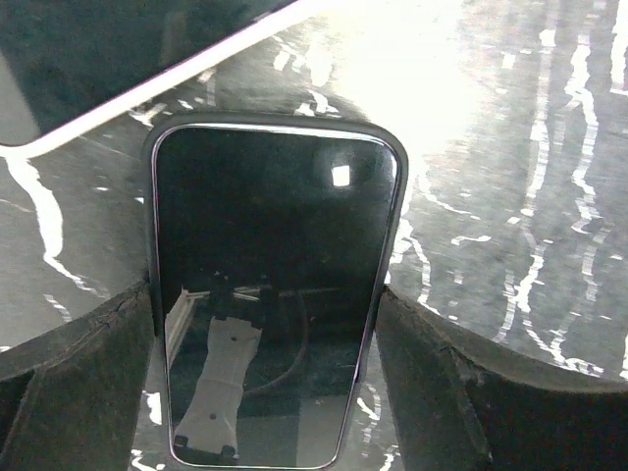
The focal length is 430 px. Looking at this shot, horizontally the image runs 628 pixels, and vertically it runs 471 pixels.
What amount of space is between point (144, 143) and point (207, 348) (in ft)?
0.23

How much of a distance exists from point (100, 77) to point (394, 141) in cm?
7.9

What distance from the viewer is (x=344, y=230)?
0.418 ft

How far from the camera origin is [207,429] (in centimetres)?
15.5

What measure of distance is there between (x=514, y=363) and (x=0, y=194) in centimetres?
14.0

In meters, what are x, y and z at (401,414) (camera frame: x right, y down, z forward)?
(0.023, 0.048, 0.115)

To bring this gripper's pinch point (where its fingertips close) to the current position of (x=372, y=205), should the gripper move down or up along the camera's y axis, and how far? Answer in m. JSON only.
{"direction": "up", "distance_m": 0.028}

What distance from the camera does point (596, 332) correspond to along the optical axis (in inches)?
8.01

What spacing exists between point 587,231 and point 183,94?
0.16m

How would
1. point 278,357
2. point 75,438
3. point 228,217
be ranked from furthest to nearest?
1. point 278,357
2. point 228,217
3. point 75,438

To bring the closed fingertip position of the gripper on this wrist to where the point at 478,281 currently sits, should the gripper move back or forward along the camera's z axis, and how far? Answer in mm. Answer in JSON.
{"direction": "forward", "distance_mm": 25}

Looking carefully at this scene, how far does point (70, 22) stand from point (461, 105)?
11.1cm

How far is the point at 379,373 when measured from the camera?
188mm

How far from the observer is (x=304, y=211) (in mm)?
123

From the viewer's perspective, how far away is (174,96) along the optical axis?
0.12 meters

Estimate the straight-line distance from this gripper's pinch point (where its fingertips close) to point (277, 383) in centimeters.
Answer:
3.3

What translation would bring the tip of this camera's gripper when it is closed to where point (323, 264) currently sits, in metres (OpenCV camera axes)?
(0.020, -0.010, -0.017)

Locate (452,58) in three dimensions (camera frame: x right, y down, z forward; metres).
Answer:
(0.040, -0.052, 0.128)

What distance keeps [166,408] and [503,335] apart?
0.14 metres

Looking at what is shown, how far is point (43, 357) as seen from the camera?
0.08 metres

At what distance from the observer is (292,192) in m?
0.12

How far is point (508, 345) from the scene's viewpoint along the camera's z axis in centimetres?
19.5

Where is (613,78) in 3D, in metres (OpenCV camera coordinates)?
(0.094, -0.049, 0.143)

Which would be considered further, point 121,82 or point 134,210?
point 134,210

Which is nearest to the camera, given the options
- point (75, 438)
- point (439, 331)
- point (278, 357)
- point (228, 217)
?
point (75, 438)

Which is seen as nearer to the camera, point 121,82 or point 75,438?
point 75,438

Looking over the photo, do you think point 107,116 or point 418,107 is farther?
point 418,107
